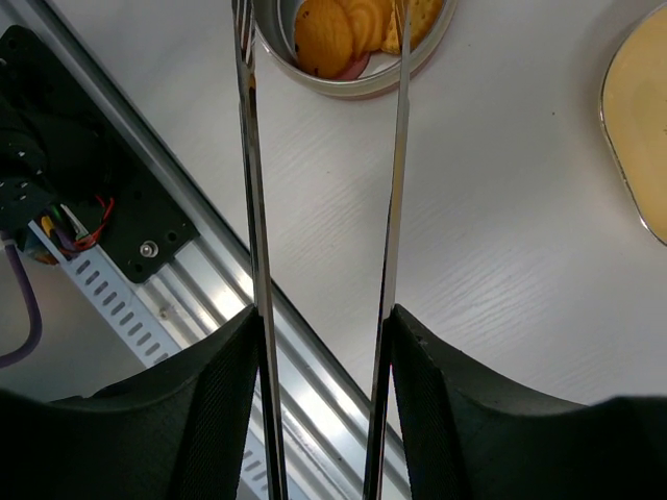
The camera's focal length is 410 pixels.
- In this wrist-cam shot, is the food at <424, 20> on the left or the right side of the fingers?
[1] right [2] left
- 1
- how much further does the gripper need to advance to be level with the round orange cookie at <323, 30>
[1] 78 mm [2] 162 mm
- 2
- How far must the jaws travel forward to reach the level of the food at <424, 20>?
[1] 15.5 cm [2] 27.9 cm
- 1
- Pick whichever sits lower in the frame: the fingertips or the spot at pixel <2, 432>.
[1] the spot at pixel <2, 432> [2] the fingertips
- 1
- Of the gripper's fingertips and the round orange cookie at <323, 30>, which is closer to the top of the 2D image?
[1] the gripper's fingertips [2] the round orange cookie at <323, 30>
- 2
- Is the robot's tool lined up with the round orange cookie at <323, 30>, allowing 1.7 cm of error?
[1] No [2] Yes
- 1
